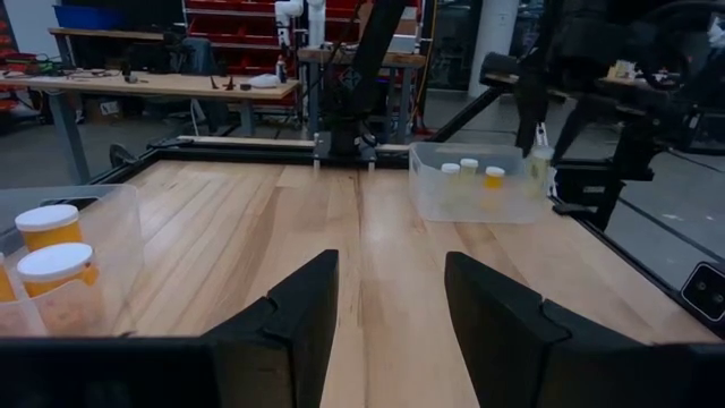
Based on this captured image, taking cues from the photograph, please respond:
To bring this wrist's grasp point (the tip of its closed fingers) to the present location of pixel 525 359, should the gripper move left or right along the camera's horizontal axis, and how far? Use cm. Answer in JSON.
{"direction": "right", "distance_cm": 1.8}

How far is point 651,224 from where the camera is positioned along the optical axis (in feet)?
7.41

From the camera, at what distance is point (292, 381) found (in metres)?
0.06

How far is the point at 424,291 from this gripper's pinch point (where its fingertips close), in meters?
0.29

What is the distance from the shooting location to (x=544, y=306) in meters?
0.07

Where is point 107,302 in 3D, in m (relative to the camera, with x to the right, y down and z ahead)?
(-0.228, 0.084, 0.320)

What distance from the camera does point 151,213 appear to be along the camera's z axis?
19.48 inches

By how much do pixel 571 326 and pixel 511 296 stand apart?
0.046 feet

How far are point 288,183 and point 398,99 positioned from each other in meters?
1.54

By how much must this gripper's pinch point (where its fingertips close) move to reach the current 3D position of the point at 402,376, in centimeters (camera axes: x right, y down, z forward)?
(1.9, 11.3, 17.6)

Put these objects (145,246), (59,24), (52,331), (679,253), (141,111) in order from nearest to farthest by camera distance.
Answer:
(52,331)
(145,246)
(679,253)
(59,24)
(141,111)

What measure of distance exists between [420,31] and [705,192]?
8.438ft

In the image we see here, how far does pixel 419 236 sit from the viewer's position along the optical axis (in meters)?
0.49

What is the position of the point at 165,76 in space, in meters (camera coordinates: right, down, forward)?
(-1.174, -0.769, 2.140)

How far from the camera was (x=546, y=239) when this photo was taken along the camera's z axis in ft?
1.66

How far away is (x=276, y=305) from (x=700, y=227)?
9.815ft

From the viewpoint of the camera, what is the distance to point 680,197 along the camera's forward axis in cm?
265.9

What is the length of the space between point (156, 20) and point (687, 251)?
13.606ft

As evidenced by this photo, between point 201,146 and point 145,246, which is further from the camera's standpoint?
point 201,146

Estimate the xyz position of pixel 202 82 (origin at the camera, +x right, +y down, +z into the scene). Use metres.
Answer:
(-0.887, -0.680, 1.982)

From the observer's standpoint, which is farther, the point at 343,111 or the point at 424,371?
the point at 343,111

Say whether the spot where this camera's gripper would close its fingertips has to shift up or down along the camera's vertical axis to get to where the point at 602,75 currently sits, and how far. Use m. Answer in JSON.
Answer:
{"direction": "up", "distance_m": 0.148}

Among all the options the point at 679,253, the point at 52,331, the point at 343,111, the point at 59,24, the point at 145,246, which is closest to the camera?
the point at 52,331

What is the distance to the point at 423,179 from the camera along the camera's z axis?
0.51 meters

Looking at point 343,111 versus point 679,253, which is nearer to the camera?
point 343,111

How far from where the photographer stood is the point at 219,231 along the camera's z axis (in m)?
0.46

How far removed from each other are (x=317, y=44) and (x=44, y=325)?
1885 millimetres
